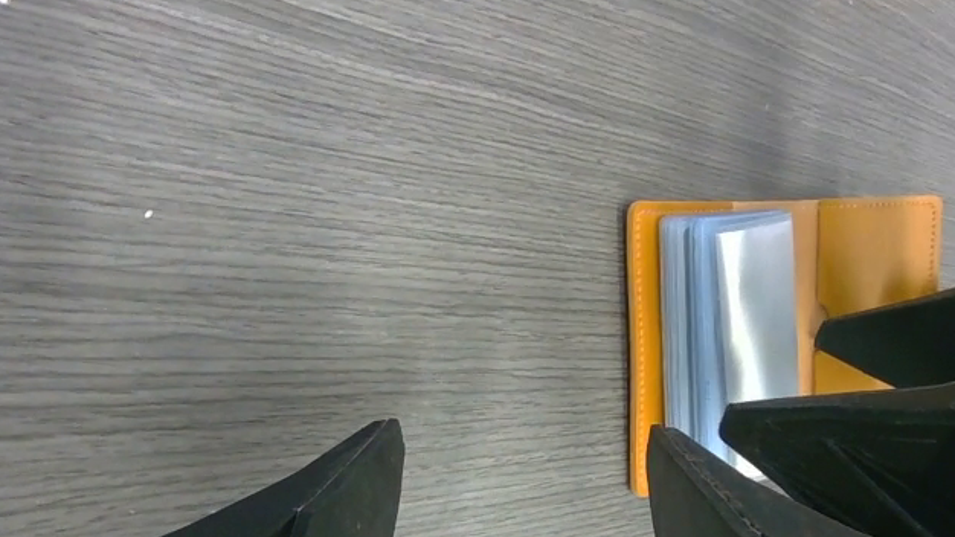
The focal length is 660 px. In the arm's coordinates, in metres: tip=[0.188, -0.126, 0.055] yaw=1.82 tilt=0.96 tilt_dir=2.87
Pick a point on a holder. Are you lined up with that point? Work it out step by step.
Holder: at (879, 240)
Going straight down, the gripper lands at: (424, 408)
Gap right in the image ≈ 0.195 m
Gap up in the image ≈ 0.057 m
Image right, in the arm's axes = (cos(yaw), sin(yaw)) = (cos(1.82), sin(1.82)) = (-0.247, 0.969)
Image up, in the arm's axes = (-sin(yaw), cos(yaw)) = (-0.969, -0.247)
Move = gap right * image right + gap up * image up = 0.195 * (-0.247, 0.969) + 0.057 * (-0.969, -0.247) = (-0.103, 0.175) m
Goal = tip + move = (0.188, -0.126) + (-0.103, 0.175) = (0.085, 0.049) m
Distance to move = sqrt((-0.103)^2 + 0.175^2) = 0.203 m
Lined up (within 0.02 m)? 0.203 >= 0.02, so no
